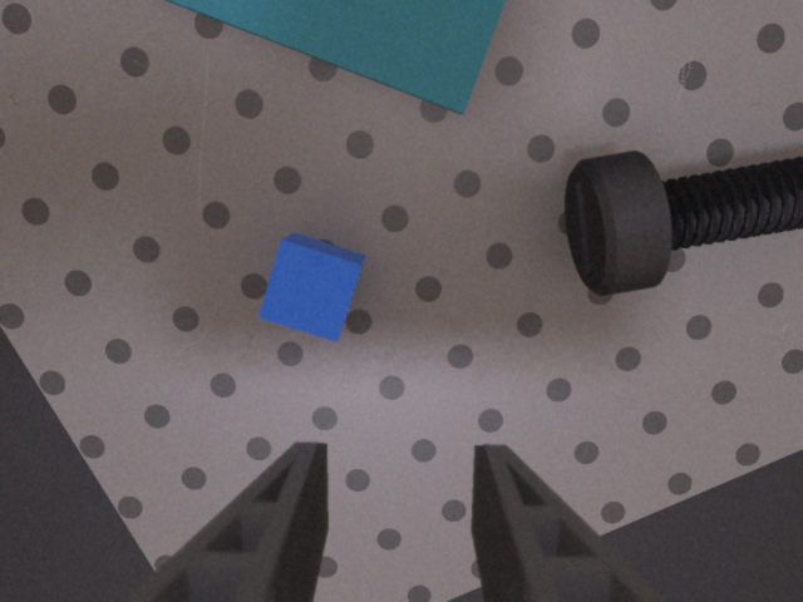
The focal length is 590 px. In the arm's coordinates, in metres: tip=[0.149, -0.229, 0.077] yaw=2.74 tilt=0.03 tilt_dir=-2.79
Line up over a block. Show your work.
Block: pixel (311, 286)
Spot straight below the gripper: (396, 359)
Error right in the image ≈ -0.023 m
Error up in the image ≈ 0.027 m
Image right, in the arm's axes = (cos(yaw), sin(yaw)) = (cos(2.74), sin(2.74)) = (-0.920, 0.391)
Image up, in the arm's axes = (-sin(yaw), cos(yaw)) = (-0.391, -0.920)
Move = error right × image right + error up × image up = -0.023 × (-0.920, 0.391) + 0.027 × (-0.391, -0.920) = (0.011, -0.034) m
New position = tip + move = (0.149, -0.229) + (0.011, -0.034) = (0.160, -0.263) m
Length of the move = √(0.011² + (-0.034)²) = 0.036 m
Lined up before moving (within 0.02 m)? 0.036 ≥ 0.02, so no
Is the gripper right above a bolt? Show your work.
Bolt: pixel (638, 218)
Spot straight below the gripper: (396, 359)
Error right in the image ≈ 0.058 m
Error up in the image ≈ 0.047 m
Image right, in the arm's axes = (cos(yaw), sin(yaw)) = (cos(2.74), sin(2.74)) = (-0.920, 0.391)
Image up, in the arm's axes = (-sin(yaw), cos(yaw)) = (-0.391, -0.920)
Move = error right × image right + error up × image up = 0.058 × (-0.920, 0.391) + 0.047 × (-0.391, -0.920) = (-0.072, -0.021) m
New position = tip + move = (0.149, -0.229) + (-0.072, -0.021) = (0.077, -0.250) m
Length of the move = √((-0.072)² + (-0.021)²) = 0.075 m
Lined up (within 0.02 m)? 0.075 ≥ 0.02, so no
